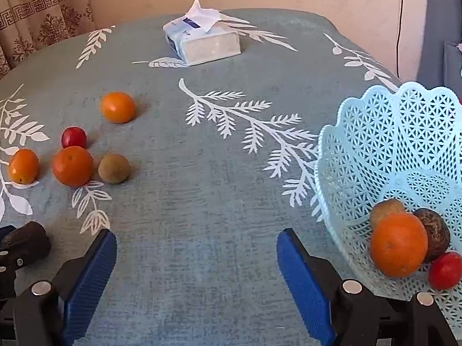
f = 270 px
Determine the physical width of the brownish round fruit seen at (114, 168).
approximately 28 mm
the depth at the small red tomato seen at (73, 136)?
approximately 271 mm
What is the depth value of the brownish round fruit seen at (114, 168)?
approximately 230 mm
